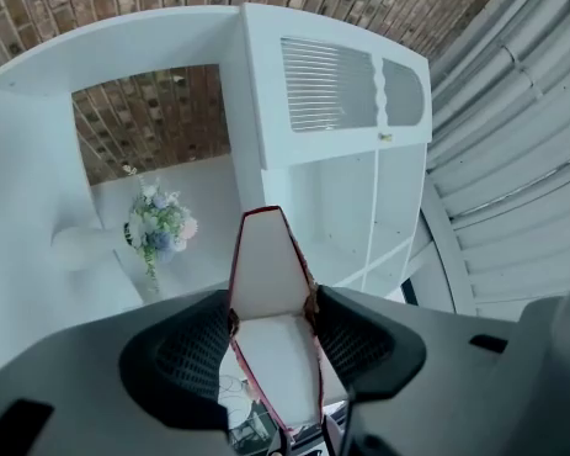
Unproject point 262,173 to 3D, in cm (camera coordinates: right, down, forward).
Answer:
(-4.2, -10.4, 34.2)

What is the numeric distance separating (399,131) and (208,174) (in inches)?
35.53

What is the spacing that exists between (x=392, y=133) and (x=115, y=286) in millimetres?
984

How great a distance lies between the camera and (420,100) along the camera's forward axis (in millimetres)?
470

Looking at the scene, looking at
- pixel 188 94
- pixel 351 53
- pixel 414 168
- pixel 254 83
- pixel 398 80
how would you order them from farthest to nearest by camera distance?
pixel 414 168 → pixel 188 94 → pixel 398 80 → pixel 351 53 → pixel 254 83

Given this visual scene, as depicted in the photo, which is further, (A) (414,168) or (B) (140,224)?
(A) (414,168)

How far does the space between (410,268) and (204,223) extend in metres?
1.55

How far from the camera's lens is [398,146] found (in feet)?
1.57

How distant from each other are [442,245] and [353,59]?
180.5 cm

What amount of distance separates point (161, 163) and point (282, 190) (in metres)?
0.71

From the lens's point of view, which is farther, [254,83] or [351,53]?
[351,53]

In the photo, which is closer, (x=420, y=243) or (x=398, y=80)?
(x=398, y=80)

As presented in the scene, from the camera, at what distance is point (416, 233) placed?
1523mm

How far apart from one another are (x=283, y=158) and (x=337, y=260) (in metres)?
0.49

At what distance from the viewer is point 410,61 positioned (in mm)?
388

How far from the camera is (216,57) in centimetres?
36.9

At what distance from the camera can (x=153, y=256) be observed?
36.5 cm

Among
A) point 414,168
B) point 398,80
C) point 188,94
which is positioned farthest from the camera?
point 414,168

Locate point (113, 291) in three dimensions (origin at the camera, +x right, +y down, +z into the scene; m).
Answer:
(-0.555, 0.232, 0.473)

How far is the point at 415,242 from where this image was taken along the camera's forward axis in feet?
4.88

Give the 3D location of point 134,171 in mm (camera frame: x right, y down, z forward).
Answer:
(-821, -283, 806)

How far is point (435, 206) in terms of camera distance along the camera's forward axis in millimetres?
1500

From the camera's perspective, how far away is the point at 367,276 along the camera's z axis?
1024mm
